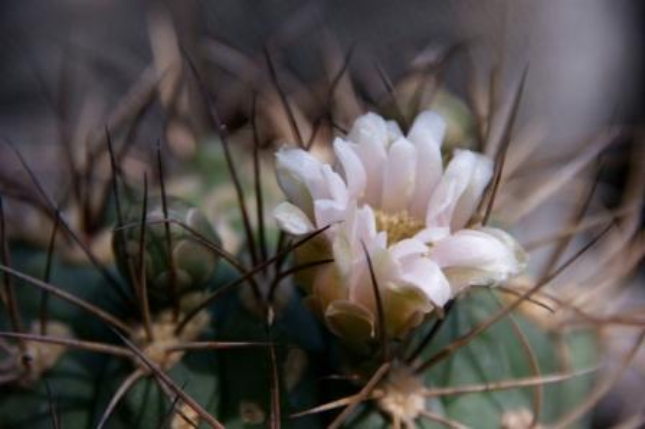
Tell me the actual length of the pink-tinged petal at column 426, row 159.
17mm

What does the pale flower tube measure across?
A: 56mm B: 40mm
B

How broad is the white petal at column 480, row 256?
8mm

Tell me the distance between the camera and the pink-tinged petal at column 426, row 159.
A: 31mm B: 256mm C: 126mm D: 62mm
B

